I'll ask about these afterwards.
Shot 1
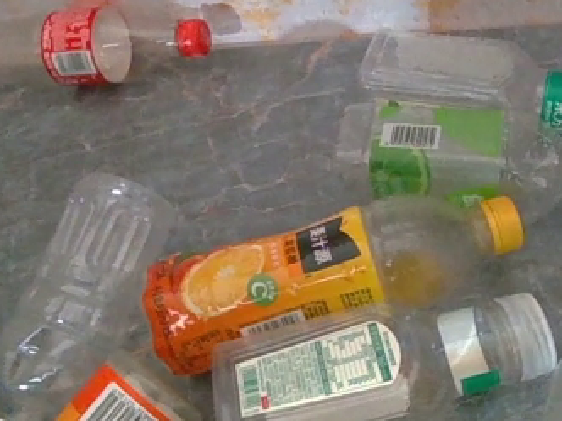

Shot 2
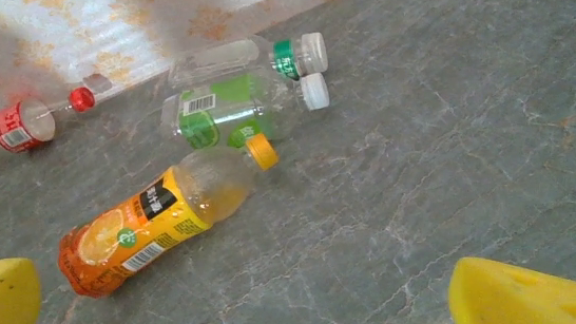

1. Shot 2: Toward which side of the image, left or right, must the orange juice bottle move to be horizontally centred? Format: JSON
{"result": "right"}
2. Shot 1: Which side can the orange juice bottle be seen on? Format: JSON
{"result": "right"}
